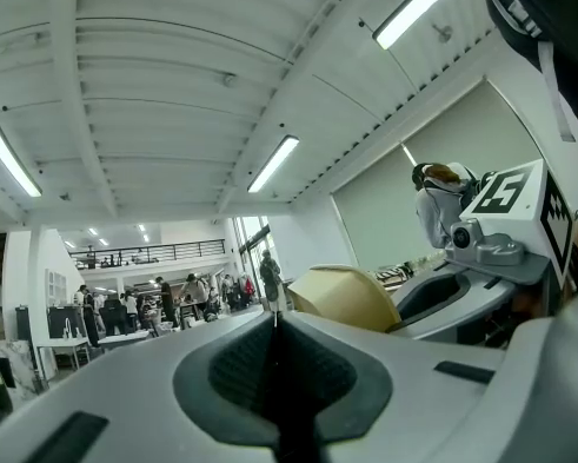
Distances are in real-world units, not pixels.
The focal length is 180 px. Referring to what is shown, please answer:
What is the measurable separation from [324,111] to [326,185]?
194.2 centimetres

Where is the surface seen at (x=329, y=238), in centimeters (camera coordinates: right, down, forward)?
(96.2, 17.1, 424.3)

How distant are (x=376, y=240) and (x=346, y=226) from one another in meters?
0.74

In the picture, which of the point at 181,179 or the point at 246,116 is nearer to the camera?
the point at 246,116

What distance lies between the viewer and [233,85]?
1453 millimetres

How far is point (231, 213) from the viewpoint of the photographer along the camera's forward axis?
383.8 cm

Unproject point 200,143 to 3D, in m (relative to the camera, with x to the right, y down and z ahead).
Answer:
(-1.153, -1.169, 2.032)

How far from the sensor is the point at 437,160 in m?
2.48

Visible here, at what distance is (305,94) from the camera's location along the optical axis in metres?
1.84

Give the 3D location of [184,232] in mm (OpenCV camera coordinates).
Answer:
(-3016, 47, 4647)

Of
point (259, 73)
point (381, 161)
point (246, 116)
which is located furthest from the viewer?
point (381, 161)

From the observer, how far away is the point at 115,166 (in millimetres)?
1703

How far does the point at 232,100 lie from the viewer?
5.355 feet

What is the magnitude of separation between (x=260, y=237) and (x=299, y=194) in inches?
63.89

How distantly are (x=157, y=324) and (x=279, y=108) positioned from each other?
4312 mm

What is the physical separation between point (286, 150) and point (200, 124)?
43.96 inches

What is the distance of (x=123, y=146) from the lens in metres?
1.51

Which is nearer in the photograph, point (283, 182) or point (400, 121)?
point (400, 121)

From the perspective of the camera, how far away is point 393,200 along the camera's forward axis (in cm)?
317.7

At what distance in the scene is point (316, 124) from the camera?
239.5cm

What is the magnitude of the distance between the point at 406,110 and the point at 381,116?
18.37 inches

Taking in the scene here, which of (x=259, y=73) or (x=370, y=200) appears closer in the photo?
(x=259, y=73)

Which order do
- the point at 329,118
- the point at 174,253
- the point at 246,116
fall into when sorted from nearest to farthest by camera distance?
the point at 246,116
the point at 329,118
the point at 174,253
